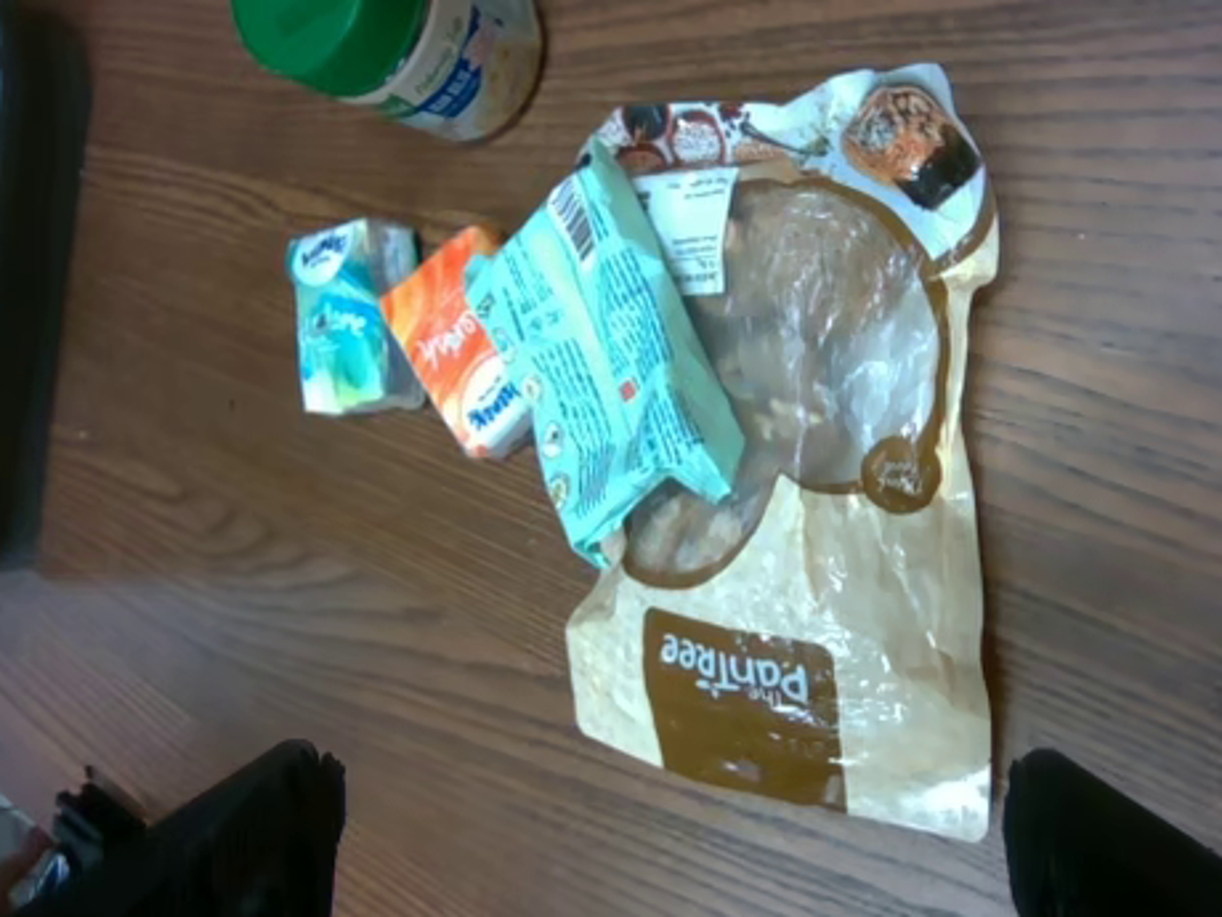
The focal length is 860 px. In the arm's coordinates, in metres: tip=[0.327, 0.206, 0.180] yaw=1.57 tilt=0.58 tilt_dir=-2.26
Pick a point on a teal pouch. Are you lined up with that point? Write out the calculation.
Teal pouch: at (614, 360)
Going straight down, the gripper lands at: (962, 557)
Gap right in the picture ~ -0.100 m
Gap up in the picture ~ 0.058 m
Picture right, in the arm's axes = (cos(yaw), sin(yaw)) = (cos(1.57), sin(1.57)) = (0.001, 1.000)
Picture up, in the arm's axes = (-sin(yaw), cos(yaw)) = (-1.000, 0.001)
Move = gap right * picture right + gap up * picture up = -0.100 * (0.001, 1.000) + 0.058 * (-1.000, 0.001) = (-0.058, -0.100) m
Goal = tip + move = (0.327, 0.206) + (-0.058, -0.100) = (0.269, 0.106) m
Distance to move = sqrt((-0.058)**2 + (-0.100)**2) = 0.116 m
Lined up (within 0.02 m)? 0.116 >= 0.02, so no
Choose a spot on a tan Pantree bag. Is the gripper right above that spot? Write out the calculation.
Tan Pantree bag: at (832, 612)
Going straight down, the gripper lands at: (962, 557)
Gap right in the picture ~ -0.035 m
Gap up in the picture ~ -0.017 m
Picture right, in the arm's axes = (cos(yaw), sin(yaw)) = (cos(1.57), sin(1.57)) = (0.001, 1.000)
Picture up, in the arm's axes = (-sin(yaw), cos(yaw)) = (-1.000, 0.001)
Move = gap right * picture right + gap up * picture up = -0.035 * (0.001, 1.000) + (-0.017) * (-1.000, 0.001) = (0.017, -0.035) m
Goal = tip + move = (0.327, 0.206) + (0.017, -0.035) = (0.344, 0.171) m
Distance to move = sqrt(0.017**2 + (-0.035)**2) = 0.039 m
Lined up (within 0.02 m)? 0.039 >= 0.02, so no
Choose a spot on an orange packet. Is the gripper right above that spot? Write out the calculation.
Orange packet: at (466, 370)
Going straight down, the gripper lands at: (962, 557)
Gap right in the picture ~ -0.176 m
Gap up in the picture ~ 0.057 m
Picture right, in the arm's axes = (cos(yaw), sin(yaw)) = (cos(1.57), sin(1.57)) = (0.001, 1.000)
Picture up, in the arm's axes = (-sin(yaw), cos(yaw)) = (-1.000, 0.001)
Move = gap right * picture right + gap up * picture up = -0.176 * (0.001, 1.000) + 0.057 * (-1.000, 0.001) = (-0.057, -0.176) m
Goal = tip + move = (0.327, 0.206) + (-0.057, -0.176) = (0.270, 0.030) m
Distance to move = sqrt((-0.057)**2 + (-0.176)**2) = 0.185 m
Lined up (within 0.02 m)? 0.185 >= 0.02, so no
